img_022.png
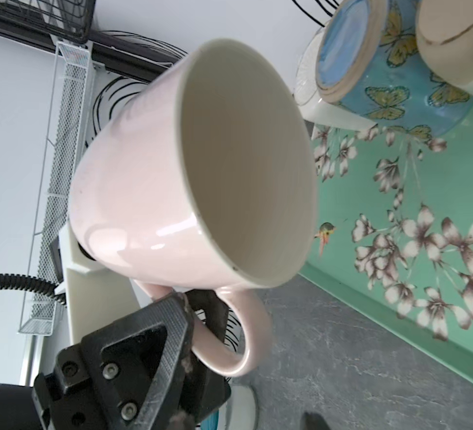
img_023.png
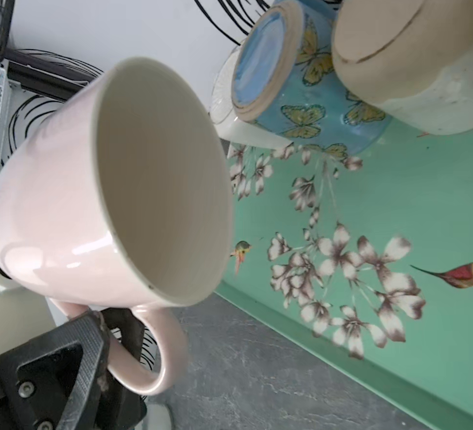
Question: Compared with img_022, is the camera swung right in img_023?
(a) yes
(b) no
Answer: a

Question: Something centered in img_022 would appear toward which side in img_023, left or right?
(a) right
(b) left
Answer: b

